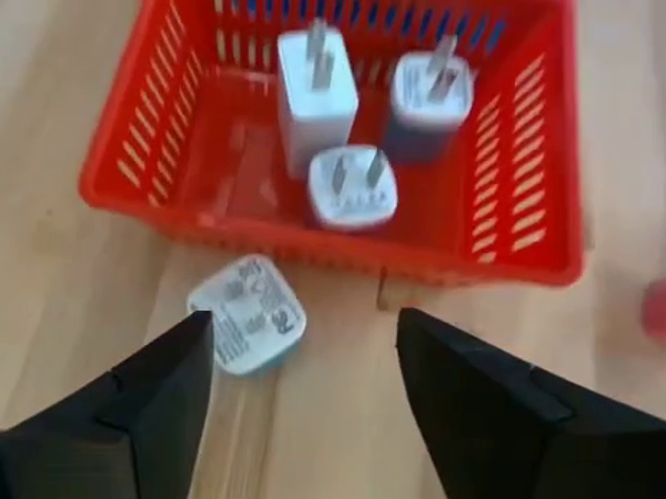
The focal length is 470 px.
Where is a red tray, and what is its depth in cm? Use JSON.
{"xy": [243, 158], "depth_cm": 20.8}
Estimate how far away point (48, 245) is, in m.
0.200
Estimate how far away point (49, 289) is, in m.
0.194
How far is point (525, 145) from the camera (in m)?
0.172
